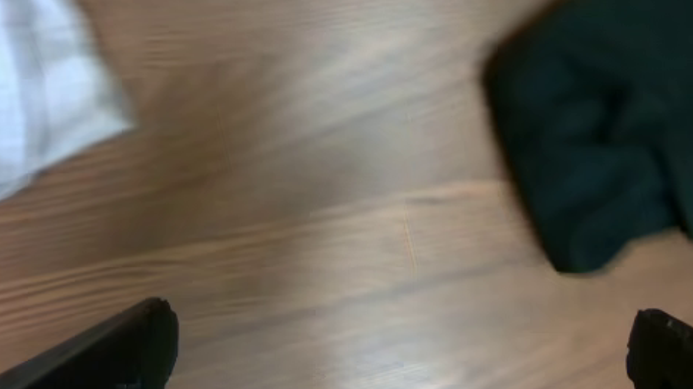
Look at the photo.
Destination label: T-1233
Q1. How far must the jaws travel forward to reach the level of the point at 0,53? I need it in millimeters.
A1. 211 millimetres forward.

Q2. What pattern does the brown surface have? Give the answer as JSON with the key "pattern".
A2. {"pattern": "wood grain"}

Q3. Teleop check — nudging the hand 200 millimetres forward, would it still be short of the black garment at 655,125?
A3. yep

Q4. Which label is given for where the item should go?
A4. The item should go to T-1233.

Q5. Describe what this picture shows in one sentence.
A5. A blurry view of a wood-grain surface with a pale cloth-like item at the upper left, a dark cloth at the upper right, and black gripper tips at the lower corners.

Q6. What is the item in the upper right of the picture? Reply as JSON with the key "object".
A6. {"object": "dark piece of cloth"}

